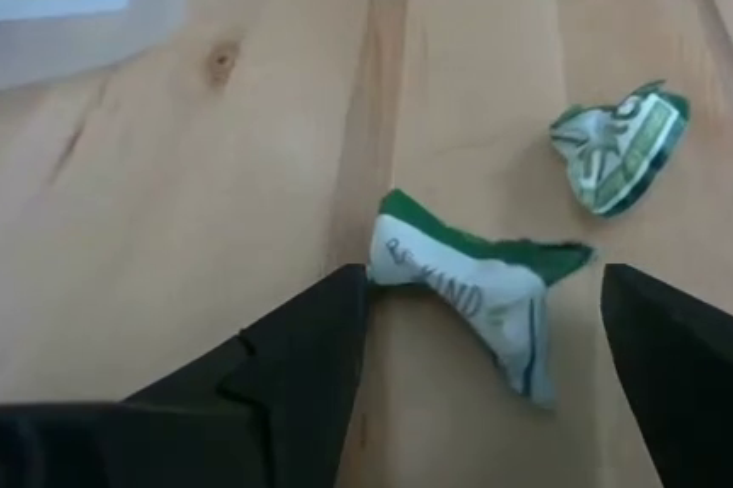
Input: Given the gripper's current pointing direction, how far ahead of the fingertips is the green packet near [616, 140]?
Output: About 0.027 metres
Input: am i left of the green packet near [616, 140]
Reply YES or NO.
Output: YES
